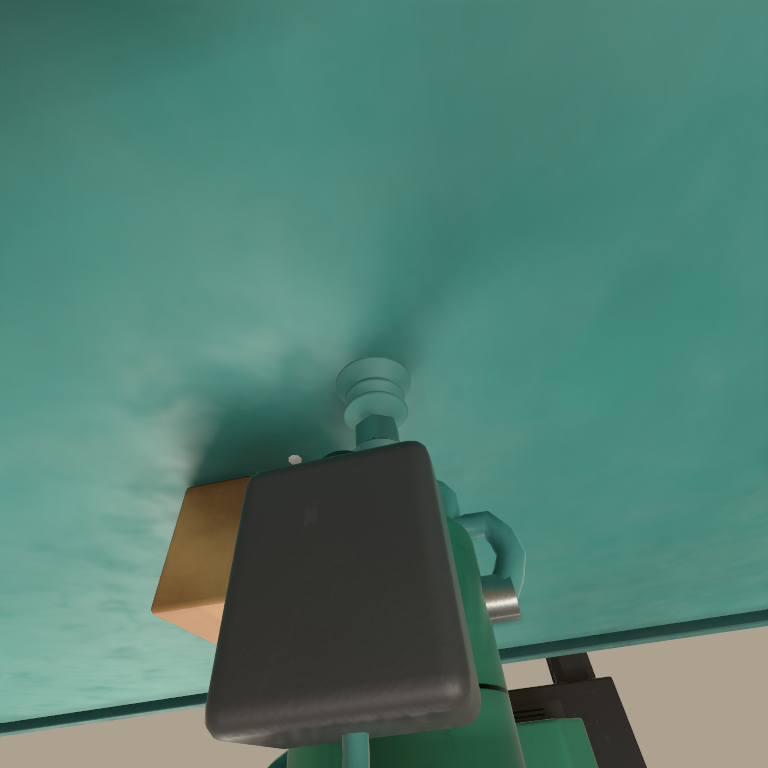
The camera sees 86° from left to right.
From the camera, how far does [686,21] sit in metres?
0.076

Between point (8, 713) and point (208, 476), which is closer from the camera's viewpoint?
point (208, 476)

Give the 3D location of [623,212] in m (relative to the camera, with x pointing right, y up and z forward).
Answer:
(0.059, 0.042, 0.101)

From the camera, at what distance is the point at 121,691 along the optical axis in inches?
16.54

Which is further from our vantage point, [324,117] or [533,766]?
[533,766]

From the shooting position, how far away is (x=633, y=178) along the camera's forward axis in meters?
0.095

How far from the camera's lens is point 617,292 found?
11.8 cm

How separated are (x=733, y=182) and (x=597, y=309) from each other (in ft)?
0.133

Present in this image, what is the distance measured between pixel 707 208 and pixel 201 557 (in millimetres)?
184

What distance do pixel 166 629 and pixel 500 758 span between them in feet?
1.037

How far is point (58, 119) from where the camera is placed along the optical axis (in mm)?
79

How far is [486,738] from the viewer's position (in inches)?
2.39

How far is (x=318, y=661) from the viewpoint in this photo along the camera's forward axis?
0.156ft

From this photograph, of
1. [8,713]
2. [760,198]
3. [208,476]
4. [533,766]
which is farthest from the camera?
[533,766]

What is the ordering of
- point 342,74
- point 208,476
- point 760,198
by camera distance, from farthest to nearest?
point 208,476, point 760,198, point 342,74

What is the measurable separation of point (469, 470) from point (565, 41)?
0.143 meters

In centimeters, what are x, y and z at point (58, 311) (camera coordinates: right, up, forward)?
(-8.6, 1.9, 10.8)

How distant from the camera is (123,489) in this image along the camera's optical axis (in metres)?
0.167

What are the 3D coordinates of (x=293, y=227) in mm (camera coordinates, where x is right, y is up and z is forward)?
(-21, 37, 97)

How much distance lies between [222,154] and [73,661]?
42.8cm

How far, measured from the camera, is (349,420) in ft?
0.412

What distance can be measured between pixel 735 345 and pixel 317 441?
0.485 feet

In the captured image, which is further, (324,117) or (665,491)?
(665,491)
